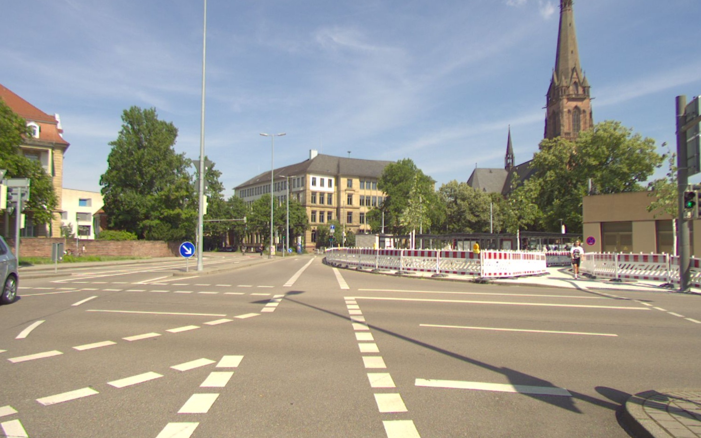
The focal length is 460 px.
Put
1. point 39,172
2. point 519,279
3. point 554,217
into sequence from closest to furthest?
point 519,279
point 39,172
point 554,217

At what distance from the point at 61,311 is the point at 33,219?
64.3m

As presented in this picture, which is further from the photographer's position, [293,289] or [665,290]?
[665,290]

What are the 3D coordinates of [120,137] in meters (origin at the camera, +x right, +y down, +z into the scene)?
(-36.20, -12.43, 71.77)

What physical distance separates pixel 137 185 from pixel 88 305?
66.8 m

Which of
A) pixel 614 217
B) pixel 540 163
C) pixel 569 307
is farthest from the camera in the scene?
pixel 540 163

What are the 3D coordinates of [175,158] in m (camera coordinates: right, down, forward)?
(-26.67, -8.88, 69.67)

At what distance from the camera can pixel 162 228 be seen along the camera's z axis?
6456 cm

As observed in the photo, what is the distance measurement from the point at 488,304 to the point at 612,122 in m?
76.6

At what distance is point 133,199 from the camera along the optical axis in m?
69.1

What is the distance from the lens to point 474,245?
4867 centimetres

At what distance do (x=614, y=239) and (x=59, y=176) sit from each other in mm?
66660

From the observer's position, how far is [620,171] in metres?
69.8

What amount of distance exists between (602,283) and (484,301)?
855cm

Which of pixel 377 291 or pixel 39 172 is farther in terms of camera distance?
pixel 39 172

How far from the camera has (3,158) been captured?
4710 centimetres

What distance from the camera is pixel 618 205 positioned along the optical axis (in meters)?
29.1

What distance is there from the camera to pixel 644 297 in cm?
1230

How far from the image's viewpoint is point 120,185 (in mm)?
70269

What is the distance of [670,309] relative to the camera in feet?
32.5

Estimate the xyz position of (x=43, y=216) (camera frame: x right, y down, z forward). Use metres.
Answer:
(-34.63, -0.26, 50.99)

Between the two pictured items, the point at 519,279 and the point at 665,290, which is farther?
the point at 519,279

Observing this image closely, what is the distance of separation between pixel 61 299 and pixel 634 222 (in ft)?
97.0
